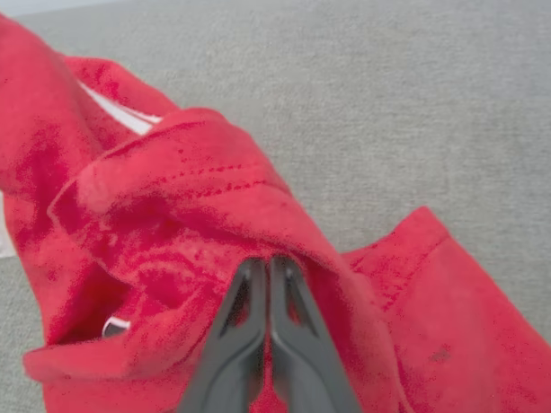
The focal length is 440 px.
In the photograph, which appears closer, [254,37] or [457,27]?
[457,27]

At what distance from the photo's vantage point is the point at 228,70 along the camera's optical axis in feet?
1.01

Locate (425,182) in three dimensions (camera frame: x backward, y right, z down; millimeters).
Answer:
(-222, 74, -12)

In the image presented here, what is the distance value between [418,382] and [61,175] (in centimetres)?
14.5

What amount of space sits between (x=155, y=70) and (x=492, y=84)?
22.3 cm

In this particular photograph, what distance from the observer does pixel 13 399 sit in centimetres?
19.4

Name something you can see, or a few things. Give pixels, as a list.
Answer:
- red cloth [252,214]

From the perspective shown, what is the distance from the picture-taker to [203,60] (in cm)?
32.1

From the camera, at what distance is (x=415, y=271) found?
0.19m

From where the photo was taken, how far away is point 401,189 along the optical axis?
8.72 inches

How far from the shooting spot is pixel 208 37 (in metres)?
0.34

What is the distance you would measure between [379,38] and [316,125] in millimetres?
93

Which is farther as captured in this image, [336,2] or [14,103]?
[336,2]

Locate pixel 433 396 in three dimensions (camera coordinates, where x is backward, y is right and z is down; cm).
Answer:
(-15.4, 5.7, 6.8)

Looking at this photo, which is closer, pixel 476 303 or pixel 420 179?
pixel 476 303

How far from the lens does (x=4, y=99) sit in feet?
0.46

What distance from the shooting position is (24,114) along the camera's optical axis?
140 millimetres
